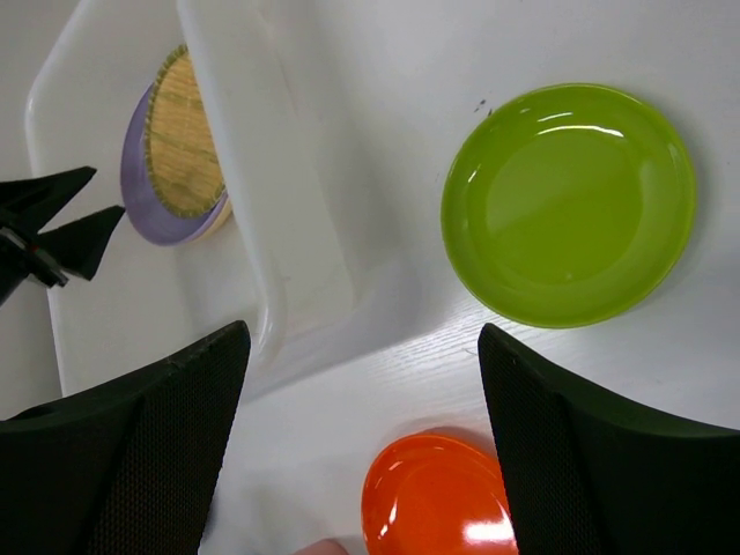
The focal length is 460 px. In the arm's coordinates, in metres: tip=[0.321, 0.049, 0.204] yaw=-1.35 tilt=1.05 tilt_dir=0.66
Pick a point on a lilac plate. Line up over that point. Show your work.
Lilac plate: at (157, 226)
Where the gripper would land: (538, 311)
Offset right in the picture ≈ -0.414 m
Offset up in the picture ≈ 0.085 m
Picture right, in the arm's axes = (cos(yaw), sin(yaw)) = (cos(-1.35), sin(-1.35)) = (0.219, -0.976)
Picture up, in the arm's axes = (-sin(yaw), cos(yaw)) = (0.976, 0.219)
Move = offset right × picture right + offset up × picture up = -0.414 × (0.219, -0.976) + 0.085 × (0.976, 0.219) = (-0.008, 0.423) m
New position = tip + move = (0.321, 0.049) + (-0.008, 0.423) = (0.313, 0.472) m
Distance to move = √((-0.008)² + 0.423²) = 0.423 m
Lined up to begin with (within 0.02 m)? 0.423 ≥ 0.02, so no
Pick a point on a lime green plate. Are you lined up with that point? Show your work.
Lime green plate: at (569, 199)
Where the gripper would land: (538, 311)
Offset right in the picture ≈ 0.019 m
Offset up in the picture ≈ 0.072 m
Picture right, in the arm's axes = (cos(yaw), sin(yaw)) = (cos(-1.35), sin(-1.35)) = (0.219, -0.976)
Picture up, in the arm's axes = (-sin(yaw), cos(yaw)) = (0.976, 0.219)
Move = offset right × picture right + offset up × picture up = 0.019 × (0.219, -0.976) + 0.072 × (0.976, 0.219) = (0.074, -0.003) m
New position = tip + move = (0.321, 0.049) + (0.074, -0.003) = (0.395, 0.046) m
Distance to move = √(0.074² + (-0.003)²) = 0.074 m
Lined up (within 0.02 m)? 0.074 ≥ 0.02, so no
